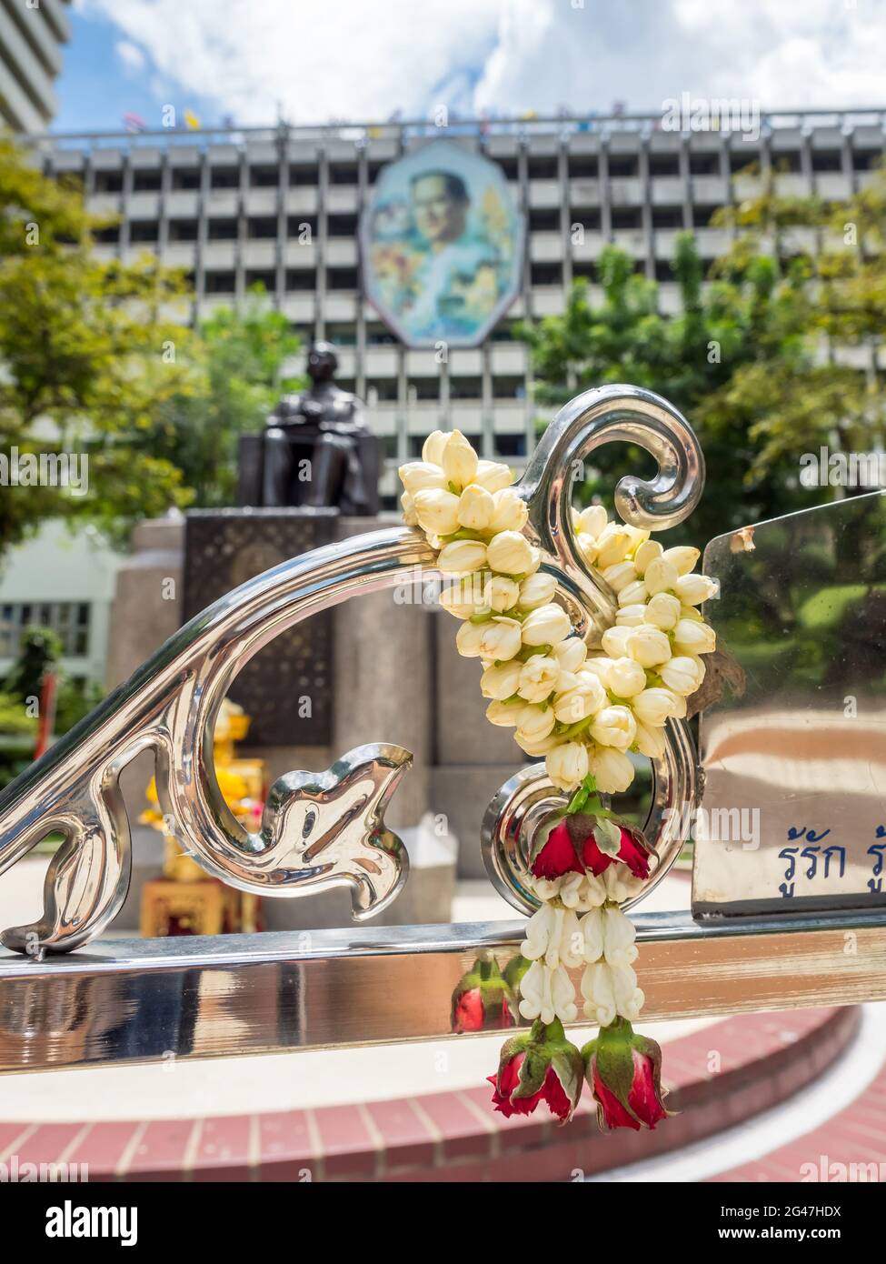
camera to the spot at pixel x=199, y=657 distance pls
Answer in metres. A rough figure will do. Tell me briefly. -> The depth of the spot at pixel x=199, y=657 is 0.32 m.
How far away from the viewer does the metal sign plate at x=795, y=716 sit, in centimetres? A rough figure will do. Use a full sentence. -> The metal sign plate at x=795, y=716 lies at roughly 35 cm from the camera.
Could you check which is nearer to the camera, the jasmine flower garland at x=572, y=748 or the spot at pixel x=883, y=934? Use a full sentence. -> Comparing the jasmine flower garland at x=572, y=748 and the spot at pixel x=883, y=934, the smaller distance from the camera belongs to the jasmine flower garland at x=572, y=748.
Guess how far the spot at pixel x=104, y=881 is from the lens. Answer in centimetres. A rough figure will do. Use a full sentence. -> The spot at pixel x=104, y=881 is at a depth of 31 cm.
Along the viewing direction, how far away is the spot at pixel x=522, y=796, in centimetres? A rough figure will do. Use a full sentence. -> In this image, the depth of the spot at pixel x=522, y=796 is roughly 34 cm.
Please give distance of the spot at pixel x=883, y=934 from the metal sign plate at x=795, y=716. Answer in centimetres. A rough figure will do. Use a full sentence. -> The spot at pixel x=883, y=934 and the metal sign plate at x=795, y=716 sit about 8 cm from each other.
